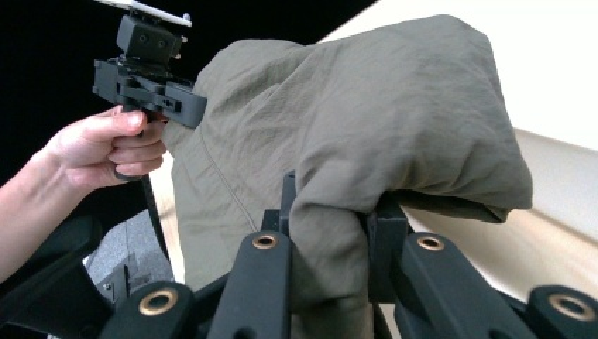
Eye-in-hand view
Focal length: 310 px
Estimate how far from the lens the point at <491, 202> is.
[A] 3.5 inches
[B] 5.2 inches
[A] 3.5 inches
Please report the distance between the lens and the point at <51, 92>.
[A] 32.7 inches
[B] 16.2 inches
[A] 32.7 inches
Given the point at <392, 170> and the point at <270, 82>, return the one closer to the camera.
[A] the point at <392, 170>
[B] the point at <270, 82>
[A] the point at <392, 170>
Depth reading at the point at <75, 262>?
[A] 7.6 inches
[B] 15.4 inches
[B] 15.4 inches
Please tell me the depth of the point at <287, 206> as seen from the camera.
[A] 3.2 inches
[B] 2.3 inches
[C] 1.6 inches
[A] 3.2 inches
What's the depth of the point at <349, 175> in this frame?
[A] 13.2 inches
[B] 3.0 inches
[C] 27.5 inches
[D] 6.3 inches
[B] 3.0 inches
